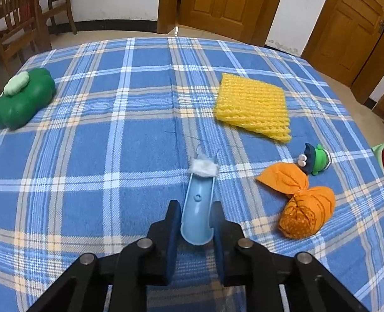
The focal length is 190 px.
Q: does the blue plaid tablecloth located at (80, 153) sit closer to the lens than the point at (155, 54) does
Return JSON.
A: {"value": true}
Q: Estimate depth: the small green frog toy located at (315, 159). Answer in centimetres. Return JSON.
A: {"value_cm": 14.8}
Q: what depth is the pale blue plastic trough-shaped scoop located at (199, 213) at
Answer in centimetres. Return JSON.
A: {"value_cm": 11.5}
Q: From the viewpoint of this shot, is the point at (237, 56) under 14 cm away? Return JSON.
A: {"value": false}
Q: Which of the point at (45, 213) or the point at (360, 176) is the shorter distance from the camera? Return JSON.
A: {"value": "point at (45, 213)"}
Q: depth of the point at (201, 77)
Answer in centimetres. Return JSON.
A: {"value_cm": 22.0}
